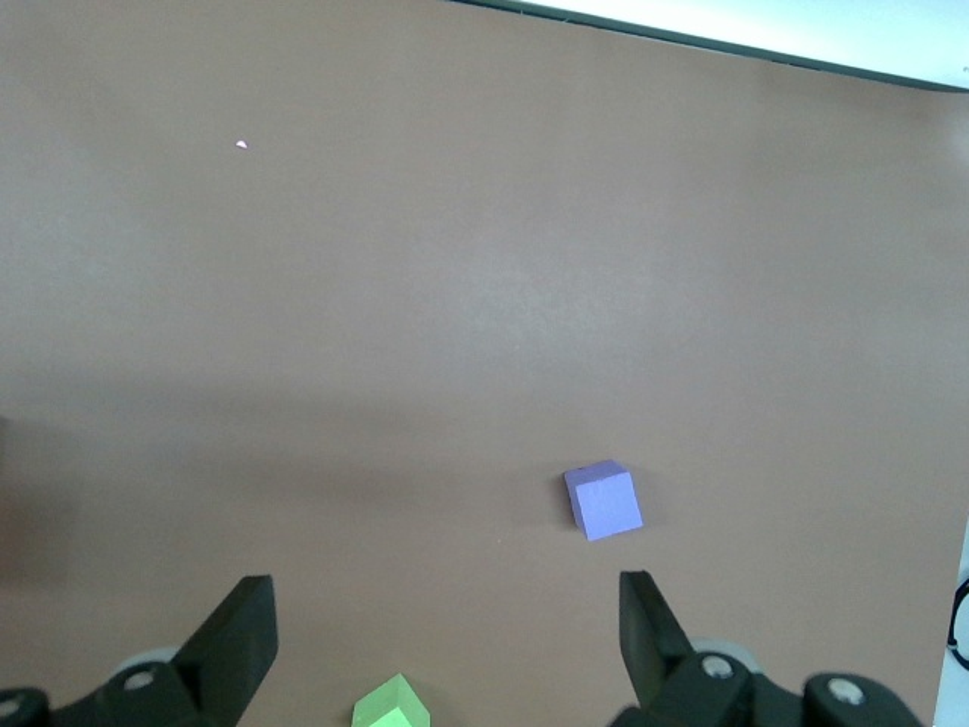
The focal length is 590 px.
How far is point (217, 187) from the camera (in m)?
0.61
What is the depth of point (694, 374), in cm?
65.1
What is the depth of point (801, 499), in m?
0.67
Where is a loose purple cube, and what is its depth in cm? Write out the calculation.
Position in the image: (604, 500)
Edge pixels: (594, 463), (612, 535)
Apparent size = √((612 − 594)² + (535 − 463)²) = 74 px
Physical size ≈ 7.8 cm
Distance = focal length × physical size / apparent size = 590 × 7.8 / 74 = 62.2 cm
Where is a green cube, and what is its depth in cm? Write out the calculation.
Position in the image: (392, 705)
Edge pixels: (358, 700), (420, 700)
Apparent size = 420 − 358 = 62 px
Physical size ≈ 6.9 cm
Distance = focal length × physical size / apparent size = 590 × 6.9 / 62 = 65.7 cm
